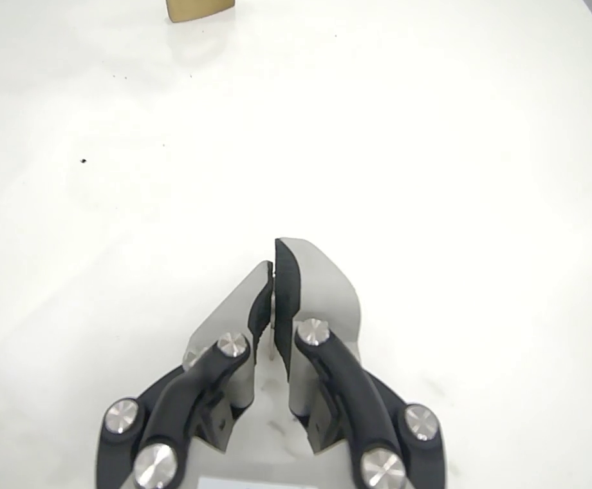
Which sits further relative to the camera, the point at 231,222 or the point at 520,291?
the point at 520,291

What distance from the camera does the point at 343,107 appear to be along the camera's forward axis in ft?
0.624

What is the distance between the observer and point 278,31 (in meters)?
0.200

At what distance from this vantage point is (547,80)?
0.240m

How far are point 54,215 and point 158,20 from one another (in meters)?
0.143

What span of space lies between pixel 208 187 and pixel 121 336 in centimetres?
8.4

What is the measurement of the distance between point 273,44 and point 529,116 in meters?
0.177

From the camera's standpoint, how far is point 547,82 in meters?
0.239

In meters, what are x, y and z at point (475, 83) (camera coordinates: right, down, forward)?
(0.120, -0.109, 0.220)

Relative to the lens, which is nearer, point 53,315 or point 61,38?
point 53,315

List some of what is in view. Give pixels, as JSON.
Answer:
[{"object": "key", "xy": [269, 347]}]

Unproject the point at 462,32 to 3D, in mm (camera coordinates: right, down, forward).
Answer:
(121, -155, 236)

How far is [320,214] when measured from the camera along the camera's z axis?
16.4cm

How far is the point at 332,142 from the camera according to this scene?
180 millimetres

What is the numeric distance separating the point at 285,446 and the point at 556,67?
32.4 centimetres

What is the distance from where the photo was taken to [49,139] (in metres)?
0.147

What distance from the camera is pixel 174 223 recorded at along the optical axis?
147mm
